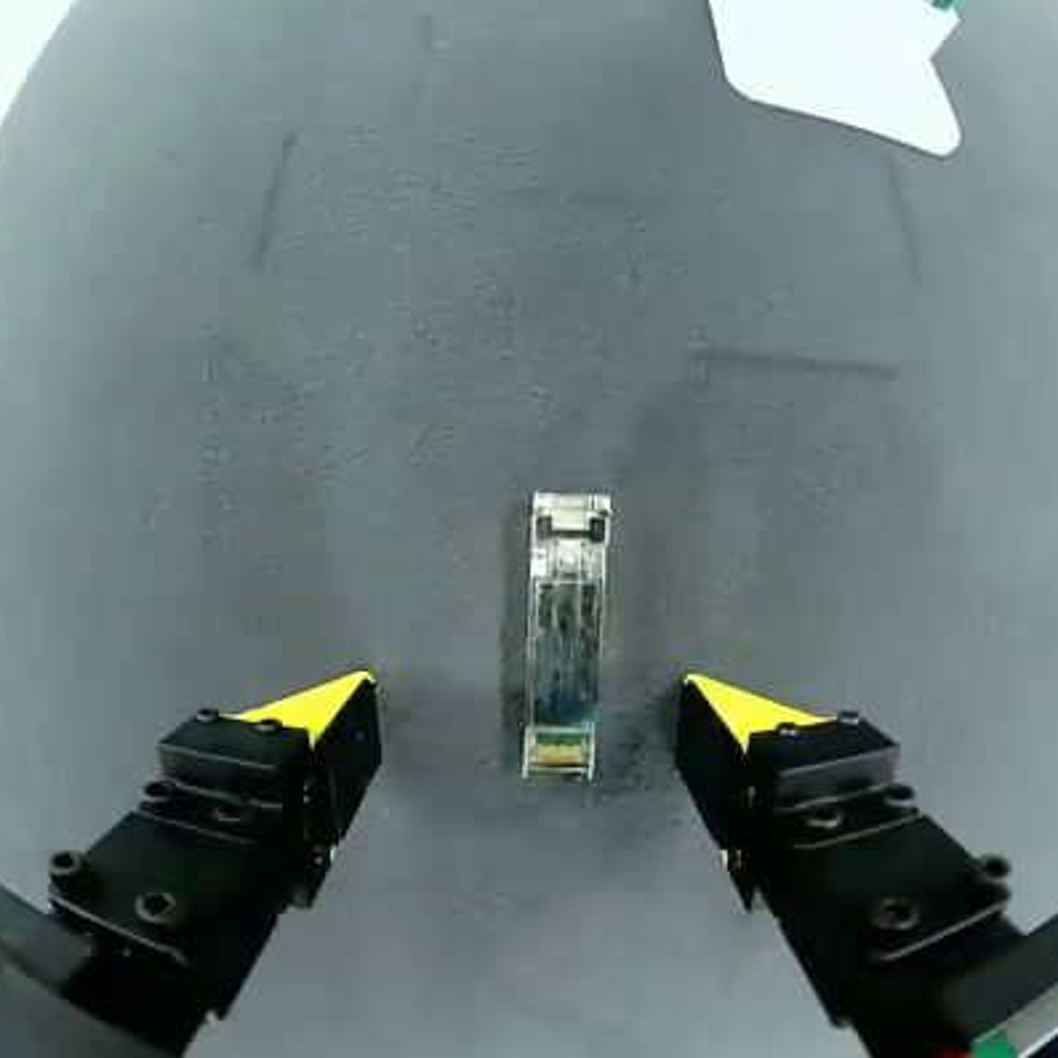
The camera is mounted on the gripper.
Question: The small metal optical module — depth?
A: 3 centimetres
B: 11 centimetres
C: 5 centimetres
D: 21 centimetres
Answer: B

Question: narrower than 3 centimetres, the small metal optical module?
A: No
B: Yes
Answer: B

